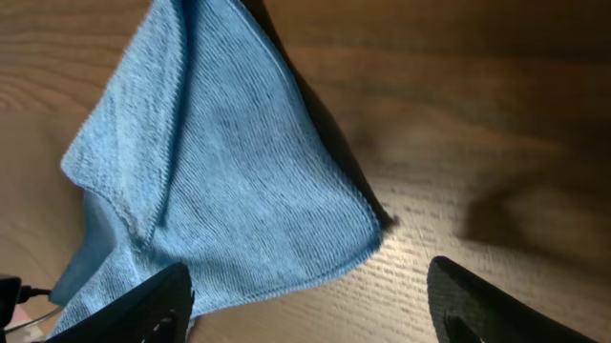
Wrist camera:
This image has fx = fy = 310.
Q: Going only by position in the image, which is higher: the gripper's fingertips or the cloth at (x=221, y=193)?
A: the cloth at (x=221, y=193)
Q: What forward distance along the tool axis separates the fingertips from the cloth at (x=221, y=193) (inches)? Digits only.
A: 2.7
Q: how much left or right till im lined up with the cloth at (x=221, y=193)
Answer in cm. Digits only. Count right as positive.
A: -4.2
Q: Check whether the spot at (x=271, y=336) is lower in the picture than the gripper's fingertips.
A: yes
